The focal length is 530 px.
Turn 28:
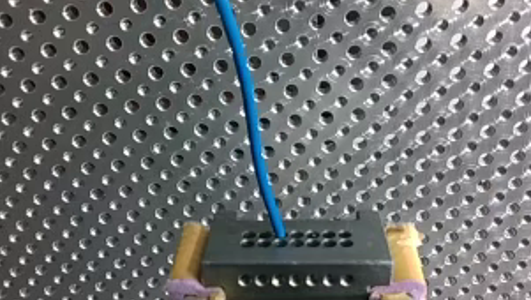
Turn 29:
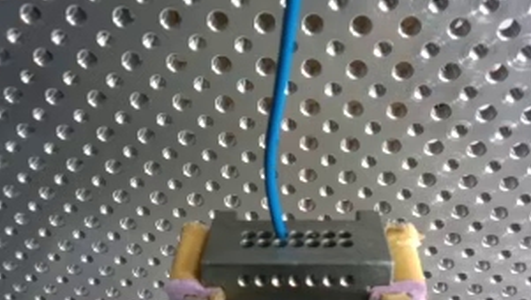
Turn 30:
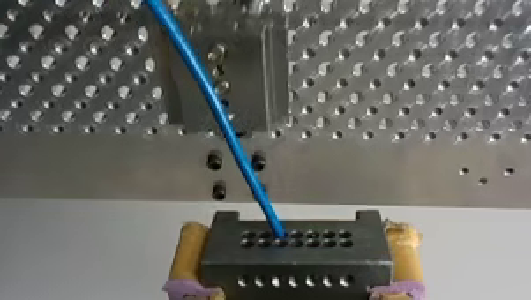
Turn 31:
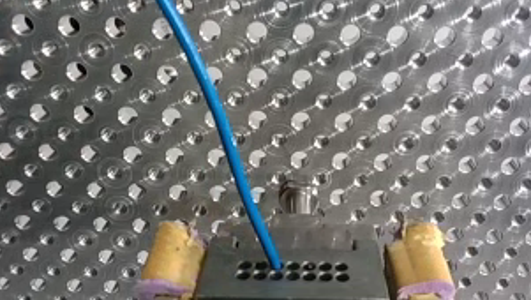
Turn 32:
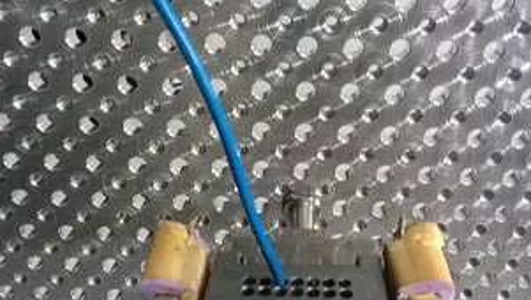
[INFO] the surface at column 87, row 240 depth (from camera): 28 centimetres
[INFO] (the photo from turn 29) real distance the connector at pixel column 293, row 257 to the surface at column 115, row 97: 17 centimetres
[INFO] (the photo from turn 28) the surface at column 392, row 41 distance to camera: 31 centimetres
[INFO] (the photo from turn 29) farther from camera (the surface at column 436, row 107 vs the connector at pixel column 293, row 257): The surface at column 436, row 107
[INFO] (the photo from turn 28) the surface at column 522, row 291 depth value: 38 centimetres
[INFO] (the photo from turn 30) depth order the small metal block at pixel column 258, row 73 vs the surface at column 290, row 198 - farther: The surface at column 290, row 198
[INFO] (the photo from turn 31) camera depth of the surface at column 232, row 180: 26 centimetres
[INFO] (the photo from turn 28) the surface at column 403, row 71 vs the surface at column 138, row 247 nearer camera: The surface at column 403, row 71
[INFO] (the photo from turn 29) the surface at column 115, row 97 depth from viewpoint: 25 centimetres
